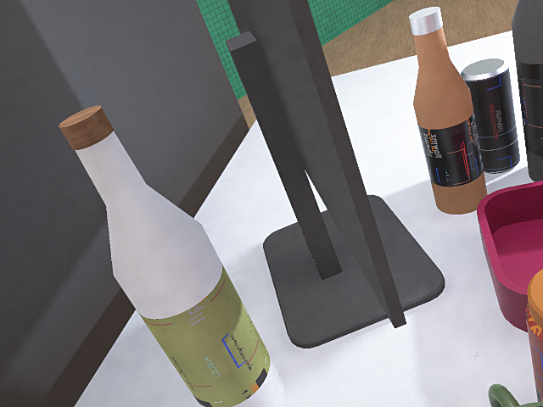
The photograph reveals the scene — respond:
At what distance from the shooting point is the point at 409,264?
1.760 feet

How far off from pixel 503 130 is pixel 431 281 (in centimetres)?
22.1

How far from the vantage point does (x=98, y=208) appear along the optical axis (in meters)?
0.78

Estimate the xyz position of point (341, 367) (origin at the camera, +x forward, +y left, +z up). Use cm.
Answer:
(46.9, -6.5, -15.3)

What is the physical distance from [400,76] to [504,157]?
1.479 ft

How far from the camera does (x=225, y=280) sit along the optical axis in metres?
0.40

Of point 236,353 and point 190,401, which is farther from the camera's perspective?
point 190,401

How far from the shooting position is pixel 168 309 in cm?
36.9

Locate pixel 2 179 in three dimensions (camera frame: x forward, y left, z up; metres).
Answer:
(0.632, 0.338, 0.030)

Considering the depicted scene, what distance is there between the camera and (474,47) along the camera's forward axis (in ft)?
3.31

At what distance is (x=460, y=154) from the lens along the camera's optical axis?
550mm

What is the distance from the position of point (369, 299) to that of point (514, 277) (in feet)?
0.46

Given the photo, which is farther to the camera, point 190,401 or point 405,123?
point 405,123

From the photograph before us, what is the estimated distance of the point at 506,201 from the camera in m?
0.53

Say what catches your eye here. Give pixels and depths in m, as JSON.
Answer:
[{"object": "can", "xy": [494, 114], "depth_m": 0.587}, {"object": "bottle", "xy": [445, 119], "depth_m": 0.530}, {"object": "monitor", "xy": [319, 119], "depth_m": 0.261}]

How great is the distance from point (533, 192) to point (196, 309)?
367 mm

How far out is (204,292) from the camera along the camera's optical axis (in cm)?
37.5

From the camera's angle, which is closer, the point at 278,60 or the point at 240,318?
the point at 278,60
